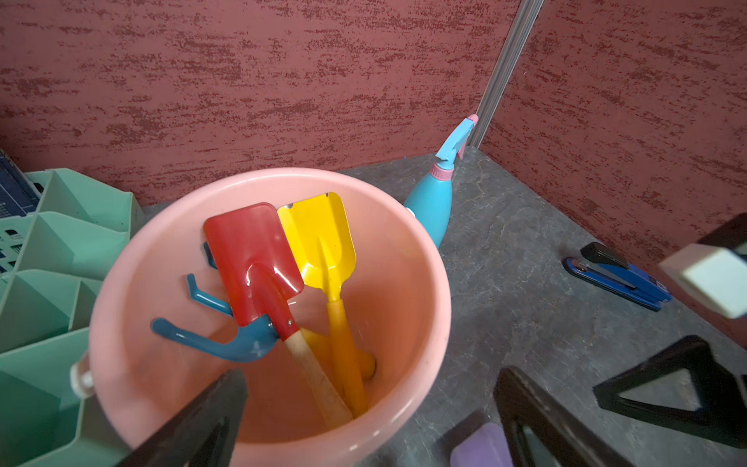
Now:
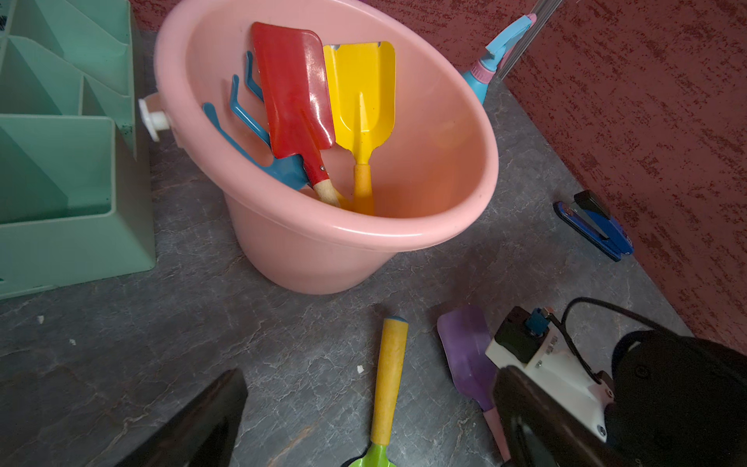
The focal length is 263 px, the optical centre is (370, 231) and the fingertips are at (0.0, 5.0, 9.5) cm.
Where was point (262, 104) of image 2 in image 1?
[222, 282]
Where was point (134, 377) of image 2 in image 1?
out of view
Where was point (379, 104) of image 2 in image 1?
[339, 241]
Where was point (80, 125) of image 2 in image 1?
[69, 341]
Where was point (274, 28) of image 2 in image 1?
[227, 215]
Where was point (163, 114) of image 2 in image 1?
[91, 374]
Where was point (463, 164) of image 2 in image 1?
[421, 285]
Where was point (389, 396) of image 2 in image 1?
out of view
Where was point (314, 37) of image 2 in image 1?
[266, 207]
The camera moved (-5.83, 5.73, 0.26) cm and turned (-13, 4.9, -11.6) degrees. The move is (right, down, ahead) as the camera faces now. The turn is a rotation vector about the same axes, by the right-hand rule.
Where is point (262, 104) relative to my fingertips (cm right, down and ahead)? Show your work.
Same point in image 1: (222, 282)
Lens distortion: small, but non-square pixels can throw off triangulation
Depth ≈ 22.0 cm
Right of the camera ≈ -9.0 cm
Down from the camera ≈ -10.0 cm
Offset = (right, down, depth) − fingertips = (-9.0, -10.0, 22.0) − (0.0, 5.0, 9.5) = (-9.0, -15.0, 12.5) cm
Between the fingers? no
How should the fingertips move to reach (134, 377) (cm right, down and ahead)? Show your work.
Same point in image 1: out of view, so can't triangulate
Depth ≈ 20.5 cm
Right of the camera ≈ -18.4 cm
Down from the camera ≈ 10.7 cm
Offset = (right, down, depth) − fingertips = (-18.4, 10.7, 20.5) − (0.0, 5.0, 9.5) = (-18.4, 5.7, 11.0) cm
Between the fingers? no
